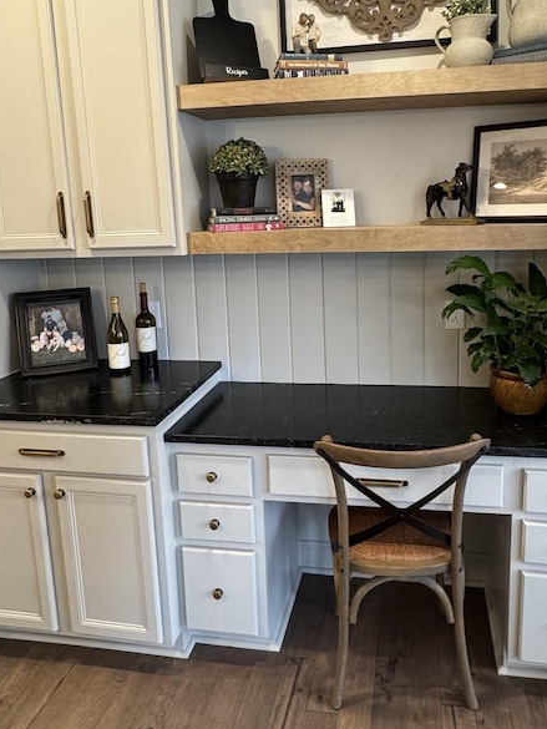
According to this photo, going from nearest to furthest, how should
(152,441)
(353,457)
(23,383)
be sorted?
(353,457) < (152,441) < (23,383)

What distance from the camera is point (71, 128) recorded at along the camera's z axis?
78.9 inches

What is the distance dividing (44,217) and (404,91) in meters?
1.33

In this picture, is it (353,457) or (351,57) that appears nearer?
(353,457)

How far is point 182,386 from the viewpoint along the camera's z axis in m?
2.16

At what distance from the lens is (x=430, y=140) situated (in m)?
2.04

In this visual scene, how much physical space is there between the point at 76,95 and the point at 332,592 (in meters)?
2.10

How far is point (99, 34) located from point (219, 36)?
0.40 m

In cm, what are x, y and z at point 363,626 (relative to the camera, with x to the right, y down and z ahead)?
(34, 96, 229)

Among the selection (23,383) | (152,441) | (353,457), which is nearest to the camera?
(353,457)

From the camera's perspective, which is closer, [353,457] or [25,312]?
[353,457]

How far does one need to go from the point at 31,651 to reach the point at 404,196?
2121 mm

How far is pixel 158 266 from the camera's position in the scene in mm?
2391

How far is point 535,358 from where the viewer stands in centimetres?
182

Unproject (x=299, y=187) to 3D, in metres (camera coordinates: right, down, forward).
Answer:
(0.10, -0.66, 2.13)

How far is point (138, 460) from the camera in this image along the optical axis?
1947mm

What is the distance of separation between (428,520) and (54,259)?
1.79 metres

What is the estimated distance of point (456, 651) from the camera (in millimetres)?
1906

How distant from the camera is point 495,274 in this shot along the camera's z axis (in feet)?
5.89

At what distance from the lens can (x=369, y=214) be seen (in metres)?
2.15

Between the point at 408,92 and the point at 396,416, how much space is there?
1.05 m

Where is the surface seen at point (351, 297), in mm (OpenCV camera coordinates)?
(305, -264, 2249)
